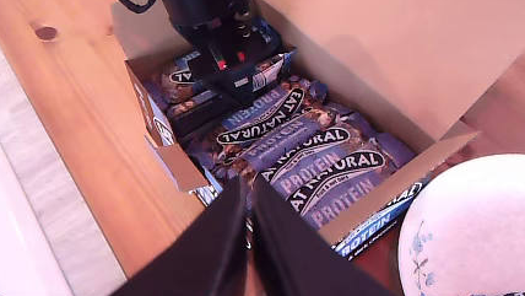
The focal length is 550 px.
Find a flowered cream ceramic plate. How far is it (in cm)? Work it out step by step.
Location: (505, 224)
Opposite edges: (511, 155), (511, 291)
Size in the image = 291 - 155 = 136 px
Real size: about 10.1 cm
Distance from the camera = focal length * real size / size in the image = 550 * 10.1 / 136 = 40.8 cm
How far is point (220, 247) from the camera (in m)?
0.09
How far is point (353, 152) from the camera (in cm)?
42.0
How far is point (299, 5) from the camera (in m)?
0.50
